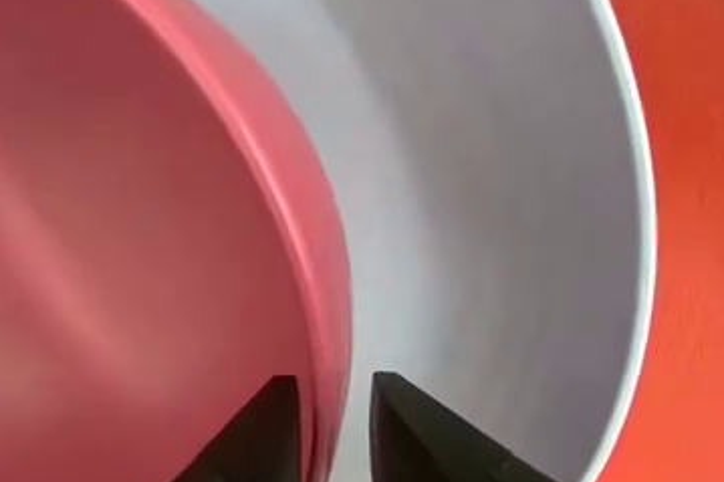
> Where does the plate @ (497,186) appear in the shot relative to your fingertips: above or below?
above
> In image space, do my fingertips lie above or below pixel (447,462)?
above
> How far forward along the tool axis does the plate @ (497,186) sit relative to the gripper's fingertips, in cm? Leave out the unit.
3.9
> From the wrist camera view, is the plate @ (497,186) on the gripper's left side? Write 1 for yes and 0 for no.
0
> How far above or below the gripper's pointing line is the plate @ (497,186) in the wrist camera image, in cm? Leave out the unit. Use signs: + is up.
2.8
